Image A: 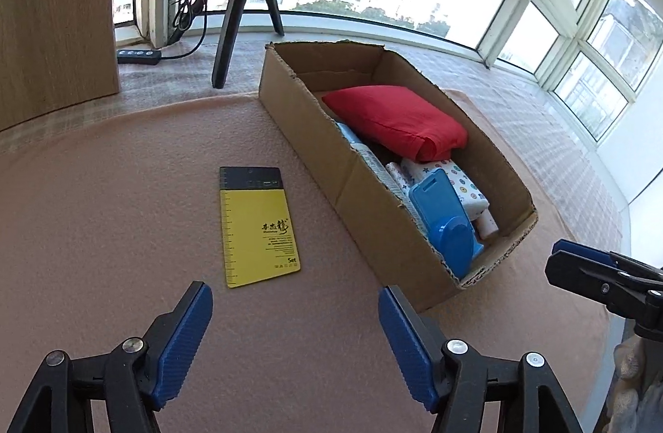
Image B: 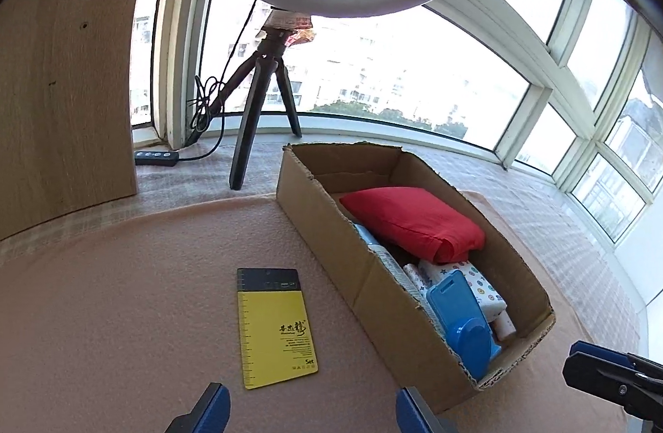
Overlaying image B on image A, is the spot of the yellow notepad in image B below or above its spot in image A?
Below
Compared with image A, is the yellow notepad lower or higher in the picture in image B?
Lower
